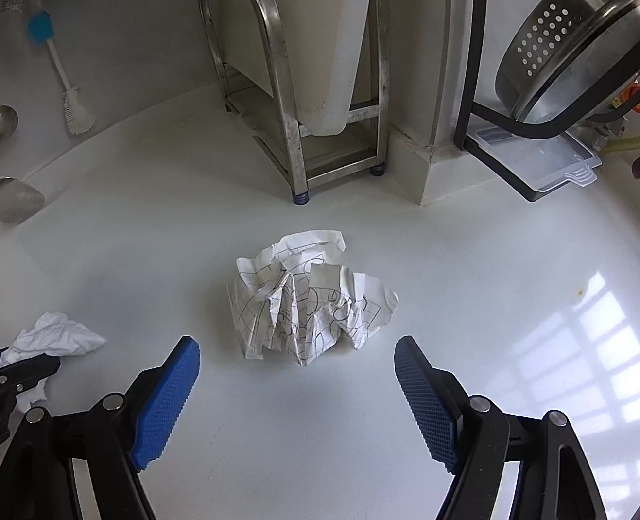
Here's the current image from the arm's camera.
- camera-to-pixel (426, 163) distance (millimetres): 190
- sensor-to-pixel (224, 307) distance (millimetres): 176
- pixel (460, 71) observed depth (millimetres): 146
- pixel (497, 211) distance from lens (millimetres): 213
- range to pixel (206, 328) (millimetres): 169
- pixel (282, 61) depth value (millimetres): 134
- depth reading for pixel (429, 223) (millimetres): 207
